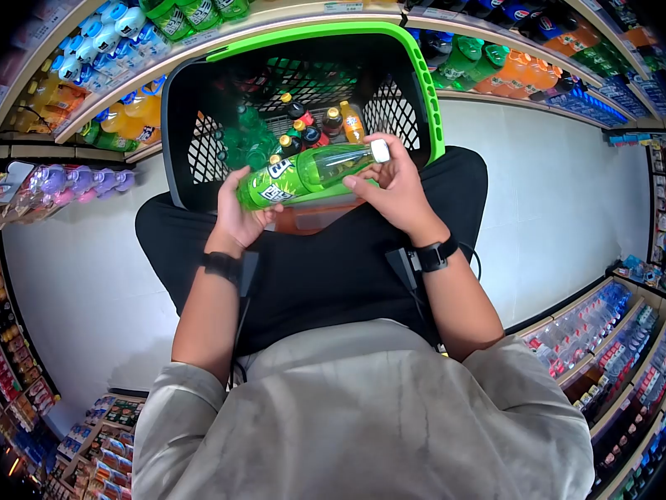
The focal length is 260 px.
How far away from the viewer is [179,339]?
304 millimetres

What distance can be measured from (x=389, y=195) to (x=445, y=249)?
0.103m

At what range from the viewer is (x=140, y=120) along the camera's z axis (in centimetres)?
55.5

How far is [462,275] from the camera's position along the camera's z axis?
0.315 m

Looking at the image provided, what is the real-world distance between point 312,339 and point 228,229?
206 mm

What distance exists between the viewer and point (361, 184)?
1.013 ft

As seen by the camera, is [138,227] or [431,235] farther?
[138,227]

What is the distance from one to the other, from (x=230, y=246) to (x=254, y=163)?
0.448 meters

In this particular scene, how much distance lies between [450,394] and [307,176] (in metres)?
0.307

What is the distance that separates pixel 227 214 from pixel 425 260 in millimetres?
296

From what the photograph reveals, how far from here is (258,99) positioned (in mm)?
656

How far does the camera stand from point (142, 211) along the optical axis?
1.368 feet

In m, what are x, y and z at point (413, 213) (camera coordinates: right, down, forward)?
(0.102, -0.046, 0.313)

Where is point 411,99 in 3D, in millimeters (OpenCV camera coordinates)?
(180, -347, 496)

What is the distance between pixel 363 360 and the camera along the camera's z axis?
0.270 metres

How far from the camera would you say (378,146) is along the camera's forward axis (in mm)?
291

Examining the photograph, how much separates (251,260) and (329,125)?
507mm

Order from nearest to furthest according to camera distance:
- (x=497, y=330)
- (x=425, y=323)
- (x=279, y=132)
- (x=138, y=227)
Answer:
(x=497, y=330) < (x=425, y=323) < (x=138, y=227) < (x=279, y=132)

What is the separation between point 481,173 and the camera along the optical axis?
1.469 ft

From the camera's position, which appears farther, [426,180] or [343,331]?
[426,180]

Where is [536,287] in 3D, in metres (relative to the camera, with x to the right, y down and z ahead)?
(1.176, 0.210, 1.122)

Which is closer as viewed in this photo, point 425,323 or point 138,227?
point 425,323

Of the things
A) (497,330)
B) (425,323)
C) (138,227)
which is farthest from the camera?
(138,227)
